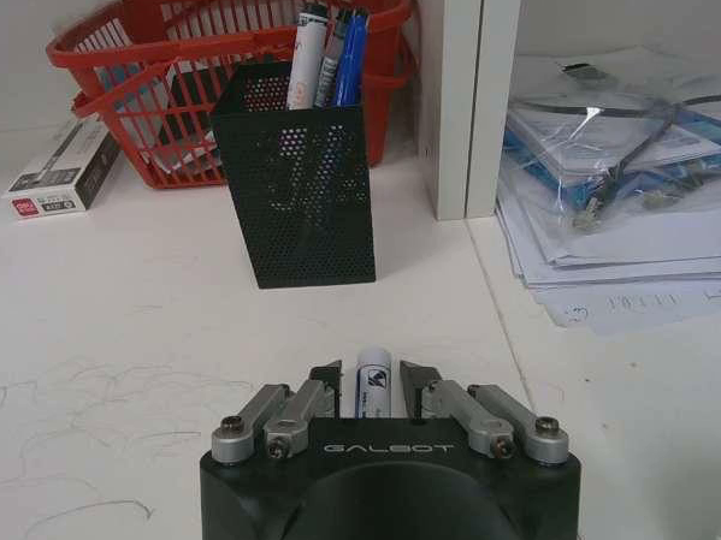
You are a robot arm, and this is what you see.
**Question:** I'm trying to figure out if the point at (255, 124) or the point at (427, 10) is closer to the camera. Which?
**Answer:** The point at (255, 124) is closer.

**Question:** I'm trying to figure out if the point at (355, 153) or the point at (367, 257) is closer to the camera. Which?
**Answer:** The point at (355, 153) is closer.

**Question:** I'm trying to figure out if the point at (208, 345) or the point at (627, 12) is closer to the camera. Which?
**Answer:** The point at (208, 345) is closer.

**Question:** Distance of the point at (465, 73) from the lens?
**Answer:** It's about 255 mm away.

